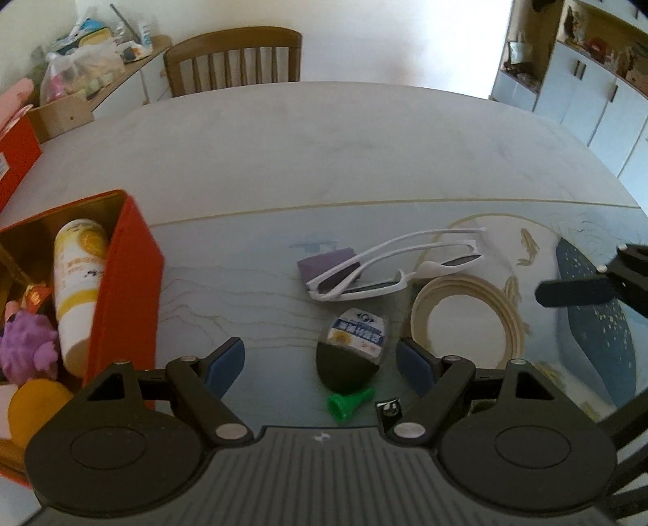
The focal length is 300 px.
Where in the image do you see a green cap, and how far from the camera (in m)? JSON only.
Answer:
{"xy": [348, 402], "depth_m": 0.142}

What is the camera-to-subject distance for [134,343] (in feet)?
0.454

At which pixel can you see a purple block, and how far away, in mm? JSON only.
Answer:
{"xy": [324, 259], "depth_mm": 195}

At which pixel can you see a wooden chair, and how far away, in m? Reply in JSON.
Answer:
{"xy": [236, 40], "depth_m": 0.734}

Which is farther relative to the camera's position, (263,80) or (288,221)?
(263,80)

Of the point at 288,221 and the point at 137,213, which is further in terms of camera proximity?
the point at 288,221

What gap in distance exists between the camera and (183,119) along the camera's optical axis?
0.345 m

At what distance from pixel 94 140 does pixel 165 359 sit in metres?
0.400

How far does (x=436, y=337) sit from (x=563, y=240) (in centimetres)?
20.6

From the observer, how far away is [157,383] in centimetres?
8.7

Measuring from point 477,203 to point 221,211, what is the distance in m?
0.231

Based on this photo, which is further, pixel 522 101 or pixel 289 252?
pixel 522 101

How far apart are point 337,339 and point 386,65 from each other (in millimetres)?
1140

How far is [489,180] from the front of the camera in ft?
0.913

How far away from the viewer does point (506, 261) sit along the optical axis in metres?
0.214

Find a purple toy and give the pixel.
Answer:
(24, 347)

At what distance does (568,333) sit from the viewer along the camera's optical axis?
17.3 cm

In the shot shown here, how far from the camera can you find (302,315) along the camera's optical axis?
7.26 inches

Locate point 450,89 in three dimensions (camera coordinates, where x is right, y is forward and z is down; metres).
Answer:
(0.551, 1.026, -0.758)

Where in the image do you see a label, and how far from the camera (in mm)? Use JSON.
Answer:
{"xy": [348, 356], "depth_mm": 154}

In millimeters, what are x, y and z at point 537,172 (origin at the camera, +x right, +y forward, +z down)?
(280, 302, -126)

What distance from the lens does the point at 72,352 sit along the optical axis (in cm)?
11.1

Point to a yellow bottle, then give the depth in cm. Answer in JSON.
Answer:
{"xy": [77, 283], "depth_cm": 13.0}
